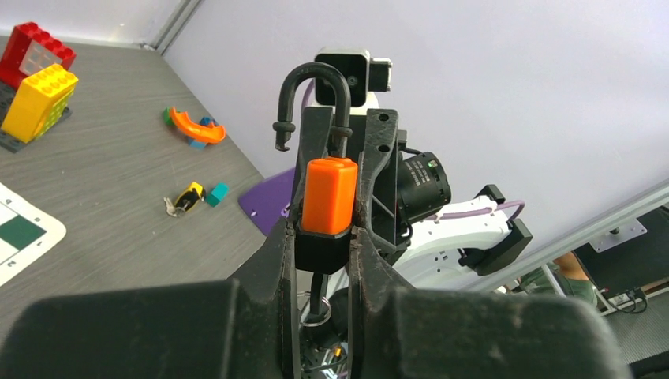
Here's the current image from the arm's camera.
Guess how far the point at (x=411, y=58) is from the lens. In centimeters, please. 76.5 cm or so.
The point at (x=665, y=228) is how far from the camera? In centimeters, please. Maybe 81.9 cm.
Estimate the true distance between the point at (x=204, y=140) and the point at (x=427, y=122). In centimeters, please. ~51.1 cm
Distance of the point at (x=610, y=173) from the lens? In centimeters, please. Around 72.9 cm.
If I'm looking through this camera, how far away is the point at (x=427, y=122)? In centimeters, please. That's 79.6 cm.
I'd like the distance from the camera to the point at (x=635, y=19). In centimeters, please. Approximately 64.3 cm.
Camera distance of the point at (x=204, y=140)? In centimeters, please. Around 75.4 cm.
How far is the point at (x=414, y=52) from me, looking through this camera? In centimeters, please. I'd say 76.0 cm.
